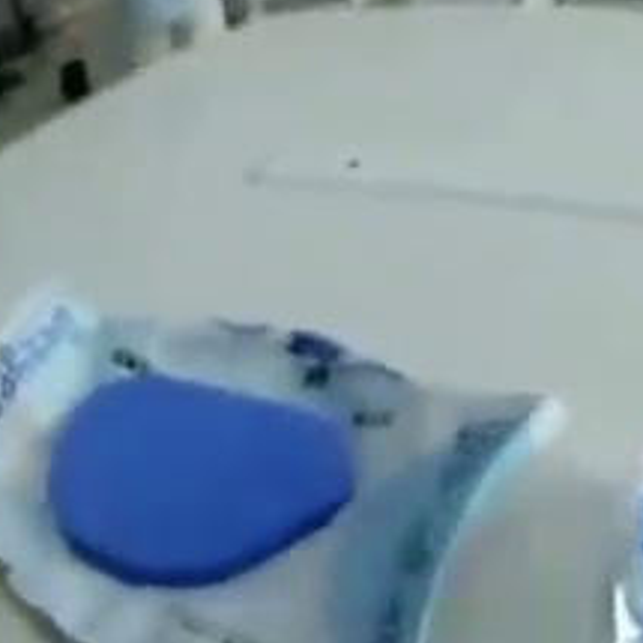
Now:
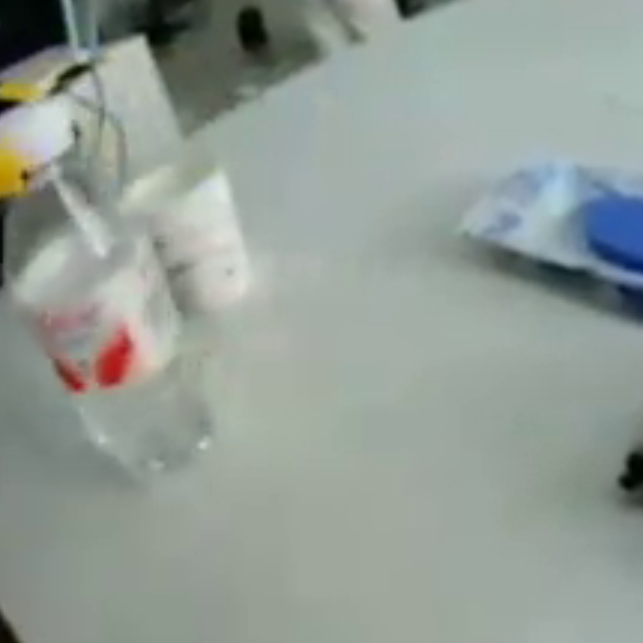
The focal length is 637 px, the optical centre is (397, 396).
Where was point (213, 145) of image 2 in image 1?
out of view
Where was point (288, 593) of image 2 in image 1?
out of view
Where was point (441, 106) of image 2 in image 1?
[60, 208]
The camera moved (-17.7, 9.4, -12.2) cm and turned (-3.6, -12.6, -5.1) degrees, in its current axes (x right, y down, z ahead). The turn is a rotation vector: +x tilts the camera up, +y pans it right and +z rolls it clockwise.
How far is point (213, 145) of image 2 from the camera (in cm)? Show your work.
In image 1: out of view, so can't triangulate
Estimated depth ~ 62.4 cm
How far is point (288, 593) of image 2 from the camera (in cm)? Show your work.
In image 1: out of view, so can't triangulate
Estimated depth ~ 22.9 cm
